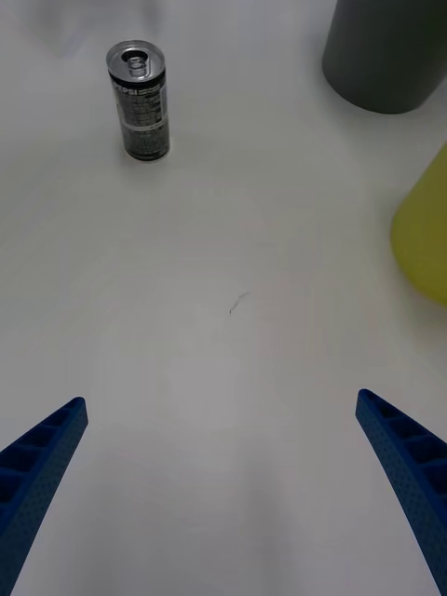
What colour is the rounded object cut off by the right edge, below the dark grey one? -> Yellow-green
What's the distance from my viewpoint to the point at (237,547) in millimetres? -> ~275 millimetres
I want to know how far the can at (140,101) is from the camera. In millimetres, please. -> ~328 millimetres
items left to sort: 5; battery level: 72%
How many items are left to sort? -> There are 5 items left to sort.
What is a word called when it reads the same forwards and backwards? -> It is called a palindrome.
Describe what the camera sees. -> The view looks down on a pale, smooth surface with a small dark mark near the middle. A slim metal drinks container with its top opened stands toward the back left, and parts of a dark grey object and a yellow-green object show at the right. Two blue gripper fingers reach in from the lower corners.
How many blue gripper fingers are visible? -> Two
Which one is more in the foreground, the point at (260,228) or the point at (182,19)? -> The point at (260,228)
